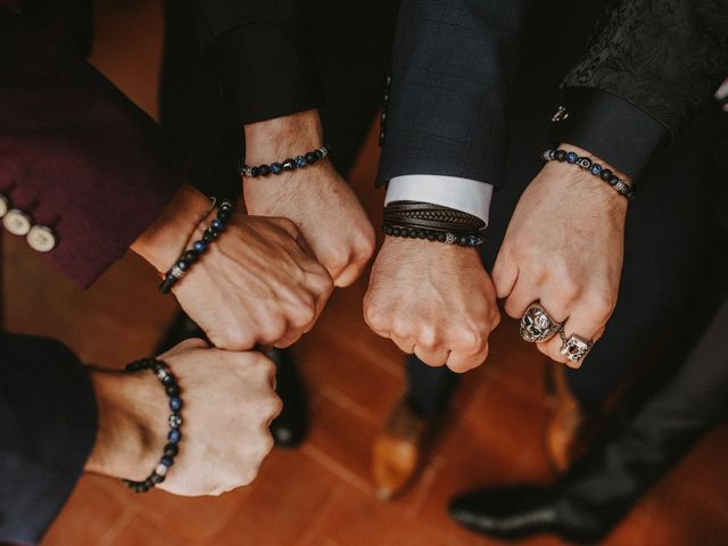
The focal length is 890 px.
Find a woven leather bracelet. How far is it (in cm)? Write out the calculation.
Position in the image: (432, 217)
Edge pixels: (385, 209), (485, 225)
Apparent size = sqrt((485 - 385)**2 + (225 - 209)**2) = 101 px
Real size ~ 6.7 cm
Distance = focal length * real size / apparent size = 890 * 6.7 / 101 = 59.0 cm
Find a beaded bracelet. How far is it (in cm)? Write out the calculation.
Position in the image: (173, 422)
Edge pixels: (159, 482), (163, 362)
Apparent size = sqrt((163 - 159)**2 + (482 - 362)**2) = 120 px
Real size ~ 7.1 cm
Distance = focal length * real size / apparent size = 890 * 7.1 / 120 = 52.7 cm
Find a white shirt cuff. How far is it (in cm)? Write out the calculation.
Position in the image: (443, 192)
Edge pixels: (388, 185), (489, 199)
Apparent size = sqrt((489 - 388)**2 + (199 - 185)**2) = 102 px
Real size ~ 6.8 cm
Distance = focal length * real size / apparent size = 890 * 6.8 / 102 = 59.3 cm
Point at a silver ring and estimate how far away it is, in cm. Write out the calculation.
Position in the image: (537, 324)
Edge pixels: (528, 306), (545, 340)
Apparent size = sqrt((545 - 528)**2 + (340 - 306)**2) = 38 px
Real size ~ 2.5 cm
Distance = focal length * real size / apparent size = 890 * 2.5 / 38 = 58.6 cm
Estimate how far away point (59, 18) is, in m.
0.624
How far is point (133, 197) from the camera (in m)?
0.533
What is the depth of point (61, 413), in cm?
48.3
